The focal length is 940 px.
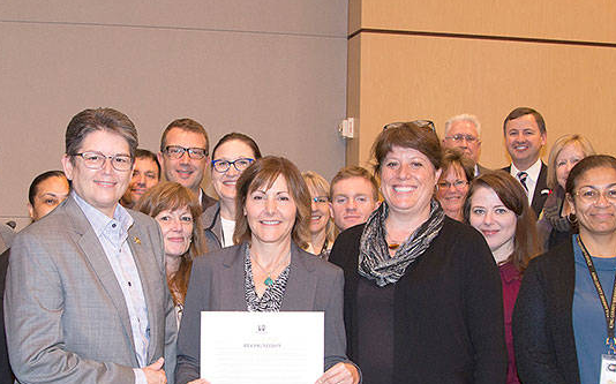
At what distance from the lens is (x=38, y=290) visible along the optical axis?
2406 millimetres

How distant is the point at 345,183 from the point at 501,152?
138 inches

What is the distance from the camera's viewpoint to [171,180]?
395cm

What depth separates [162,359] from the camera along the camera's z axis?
2646 millimetres

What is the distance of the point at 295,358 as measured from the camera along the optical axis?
103 inches

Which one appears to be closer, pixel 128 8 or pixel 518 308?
pixel 518 308

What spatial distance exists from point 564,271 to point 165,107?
14.4 feet

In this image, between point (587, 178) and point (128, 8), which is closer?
point (587, 178)

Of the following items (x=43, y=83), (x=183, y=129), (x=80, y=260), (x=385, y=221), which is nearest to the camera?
(x=80, y=260)

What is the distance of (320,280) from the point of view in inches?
108

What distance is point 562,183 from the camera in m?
4.56

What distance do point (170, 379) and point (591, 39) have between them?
5.51 meters

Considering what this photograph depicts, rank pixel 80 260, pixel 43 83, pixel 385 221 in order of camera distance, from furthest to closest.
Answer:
1. pixel 43 83
2. pixel 385 221
3. pixel 80 260

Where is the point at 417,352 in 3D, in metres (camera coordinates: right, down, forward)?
(0.32, 0.48, 2.78)

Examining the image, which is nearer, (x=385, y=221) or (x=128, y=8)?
(x=385, y=221)

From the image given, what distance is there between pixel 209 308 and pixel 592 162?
4.41ft

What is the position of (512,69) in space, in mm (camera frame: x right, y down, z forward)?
(1497, -884, 7219)

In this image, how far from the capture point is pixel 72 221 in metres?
2.54

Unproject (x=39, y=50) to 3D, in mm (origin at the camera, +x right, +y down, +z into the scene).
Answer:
(-1933, -1014, 6758)

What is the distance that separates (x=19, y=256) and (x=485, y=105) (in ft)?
17.0

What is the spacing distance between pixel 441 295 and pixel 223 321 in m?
0.66

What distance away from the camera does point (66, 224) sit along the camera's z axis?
99.4 inches

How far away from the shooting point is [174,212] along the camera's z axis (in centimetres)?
322
